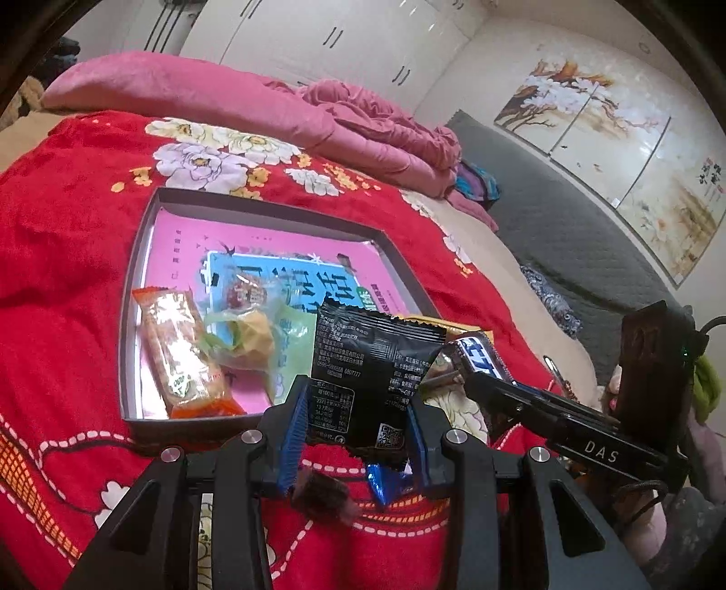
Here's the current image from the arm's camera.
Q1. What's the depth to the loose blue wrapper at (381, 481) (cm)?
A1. approximately 17.0 cm

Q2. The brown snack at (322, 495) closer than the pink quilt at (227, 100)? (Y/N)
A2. Y

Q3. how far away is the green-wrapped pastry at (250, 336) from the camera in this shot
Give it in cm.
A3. approximately 16.2 cm

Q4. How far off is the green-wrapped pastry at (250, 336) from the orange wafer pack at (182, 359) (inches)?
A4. approximately 1.8 in

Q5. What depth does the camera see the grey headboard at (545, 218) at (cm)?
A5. approximately 126.2 cm

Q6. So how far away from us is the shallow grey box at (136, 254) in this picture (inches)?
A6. approximately 6.3 in

